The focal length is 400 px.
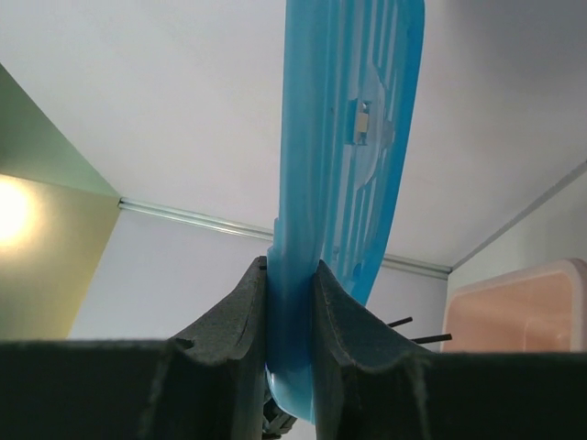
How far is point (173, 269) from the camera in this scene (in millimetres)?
1078

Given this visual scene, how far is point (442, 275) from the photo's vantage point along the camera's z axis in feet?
3.502

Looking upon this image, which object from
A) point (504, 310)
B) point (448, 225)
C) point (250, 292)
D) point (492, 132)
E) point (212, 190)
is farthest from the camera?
point (212, 190)

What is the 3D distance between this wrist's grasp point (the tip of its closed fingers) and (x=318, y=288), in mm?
40

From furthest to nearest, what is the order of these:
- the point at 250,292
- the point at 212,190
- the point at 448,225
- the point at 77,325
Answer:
the point at 77,325
the point at 212,190
the point at 448,225
the point at 250,292

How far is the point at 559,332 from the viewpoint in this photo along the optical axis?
501 mm

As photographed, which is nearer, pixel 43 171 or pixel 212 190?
pixel 212 190

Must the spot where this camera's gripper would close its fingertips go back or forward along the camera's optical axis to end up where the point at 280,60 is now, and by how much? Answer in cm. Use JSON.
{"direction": "forward", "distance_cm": 36.5}

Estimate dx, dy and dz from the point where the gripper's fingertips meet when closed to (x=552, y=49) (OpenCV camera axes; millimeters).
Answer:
(276, -197, 264)

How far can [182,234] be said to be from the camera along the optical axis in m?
1.115

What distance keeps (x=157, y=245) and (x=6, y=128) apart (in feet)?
3.116

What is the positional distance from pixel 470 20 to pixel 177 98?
440mm

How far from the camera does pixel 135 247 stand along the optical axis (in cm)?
110.4

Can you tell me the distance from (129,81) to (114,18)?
0.400 ft

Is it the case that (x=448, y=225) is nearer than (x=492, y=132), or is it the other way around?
(x=492, y=132)

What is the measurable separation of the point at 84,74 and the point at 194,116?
0.612ft

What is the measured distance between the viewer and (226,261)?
3.551 feet

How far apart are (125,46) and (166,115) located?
0.493 feet

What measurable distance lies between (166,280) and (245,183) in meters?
0.395

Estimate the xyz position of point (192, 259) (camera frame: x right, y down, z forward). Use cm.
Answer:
(-27.8, 10.9, 108.6)

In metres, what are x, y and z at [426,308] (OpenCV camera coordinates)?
(0.353, 0.236, 1.051)

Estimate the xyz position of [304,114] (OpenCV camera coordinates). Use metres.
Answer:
(0.003, -0.029, 0.109)

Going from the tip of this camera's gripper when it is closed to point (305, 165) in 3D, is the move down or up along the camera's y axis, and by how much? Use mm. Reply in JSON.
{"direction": "up", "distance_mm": 32}

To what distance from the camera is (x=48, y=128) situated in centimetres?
151.9

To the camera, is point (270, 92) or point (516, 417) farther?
point (270, 92)

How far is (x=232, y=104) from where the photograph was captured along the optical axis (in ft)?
2.032

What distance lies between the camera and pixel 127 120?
743 mm
